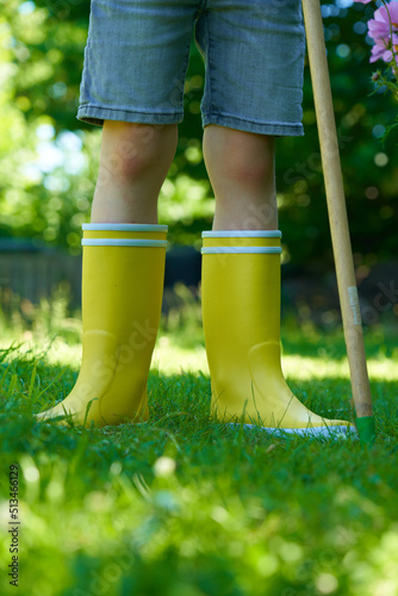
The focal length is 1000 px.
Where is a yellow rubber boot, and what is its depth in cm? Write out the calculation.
Pixel: (249, 335)
Edges: (223, 233), (273, 430)
Size in pixels = √((273 − 223)² + (430 − 233)²) = 203 px
Actual size ≈ 24.5 cm
Distance = focal length × actual size / size in pixels = 1000 × 24.5 / 203 = 120.7 cm
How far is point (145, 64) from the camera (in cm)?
112.8
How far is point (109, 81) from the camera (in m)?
1.128
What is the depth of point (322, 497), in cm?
87.6
